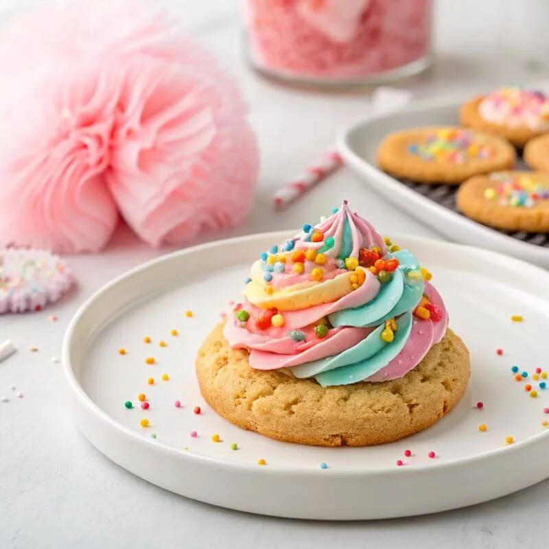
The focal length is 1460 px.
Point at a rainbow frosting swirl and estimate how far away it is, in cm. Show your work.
Position in the image: (337, 307)
Edges: (234, 309), (444, 305)
Apparent size = sqrt((444 - 234)**2 + (309 - 305)**2) = 210 px
Real size ~ 5.8 cm
Depth = focal length * real size / apparent size = 1460 * 5.8 / 210 = 40.3 cm
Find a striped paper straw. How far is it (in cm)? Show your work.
Position in the image: (307, 179)
Edges: (273, 205), (339, 155)
Apparent size = sqrt((339 - 273)**2 + (205 - 155)**2) = 83 px
Real size ~ 3.3 cm
Depth = focal length * real size / apparent size = 1460 * 3.3 / 83 = 58.0 cm
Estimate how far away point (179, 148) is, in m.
0.509
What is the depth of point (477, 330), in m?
0.444
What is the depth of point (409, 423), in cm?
38.7
